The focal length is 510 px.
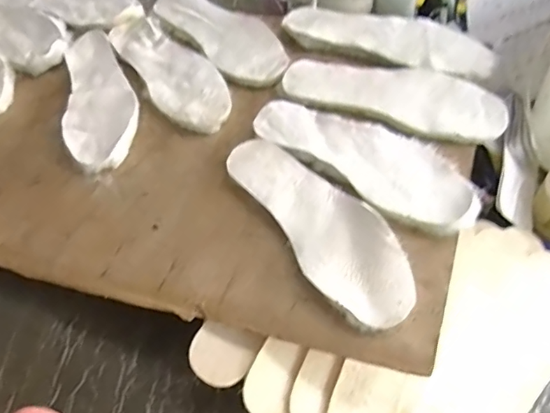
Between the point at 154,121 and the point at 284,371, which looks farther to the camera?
the point at 154,121

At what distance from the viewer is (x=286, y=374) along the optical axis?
0.49 meters

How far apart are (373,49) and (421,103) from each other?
0.363 ft

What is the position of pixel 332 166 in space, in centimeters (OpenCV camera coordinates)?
(6.4, -4.4, 56.7)

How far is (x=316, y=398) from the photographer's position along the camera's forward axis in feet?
1.58

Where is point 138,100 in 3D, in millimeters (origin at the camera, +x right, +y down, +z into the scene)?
(-180, -140, 685)

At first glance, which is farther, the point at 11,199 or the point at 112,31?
the point at 112,31

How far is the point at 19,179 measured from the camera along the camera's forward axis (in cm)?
64.6

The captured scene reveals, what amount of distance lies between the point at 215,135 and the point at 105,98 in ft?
0.55

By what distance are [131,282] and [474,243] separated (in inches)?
15.78

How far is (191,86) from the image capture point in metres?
0.67

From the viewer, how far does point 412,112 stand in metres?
0.60

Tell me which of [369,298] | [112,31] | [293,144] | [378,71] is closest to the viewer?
[369,298]

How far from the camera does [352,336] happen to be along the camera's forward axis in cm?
46.8

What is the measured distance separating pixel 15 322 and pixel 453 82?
0.59m

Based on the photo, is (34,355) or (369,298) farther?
(34,355)

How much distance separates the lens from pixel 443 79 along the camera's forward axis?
0.62 meters

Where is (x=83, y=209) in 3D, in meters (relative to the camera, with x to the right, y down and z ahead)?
(-0.224, 0.004, 0.604)

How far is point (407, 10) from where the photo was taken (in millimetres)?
739

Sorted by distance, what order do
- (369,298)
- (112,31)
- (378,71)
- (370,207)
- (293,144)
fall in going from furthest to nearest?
(112,31)
(378,71)
(293,144)
(370,207)
(369,298)

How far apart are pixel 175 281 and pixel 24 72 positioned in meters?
0.45

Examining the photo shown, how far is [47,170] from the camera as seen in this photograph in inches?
25.43

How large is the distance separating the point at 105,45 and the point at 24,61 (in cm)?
12.0
